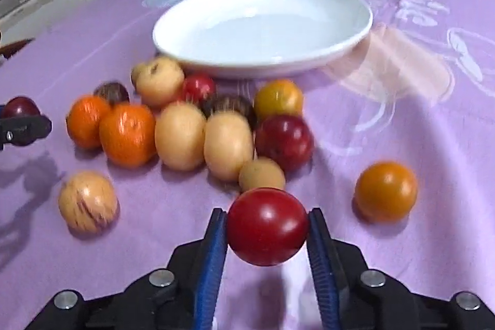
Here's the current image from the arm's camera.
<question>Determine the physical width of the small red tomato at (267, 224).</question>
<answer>1.1 inches</answer>
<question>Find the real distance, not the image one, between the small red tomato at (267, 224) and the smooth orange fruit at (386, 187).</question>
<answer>3.8 inches</answer>
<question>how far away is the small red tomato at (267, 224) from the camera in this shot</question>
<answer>4.2 inches</answer>
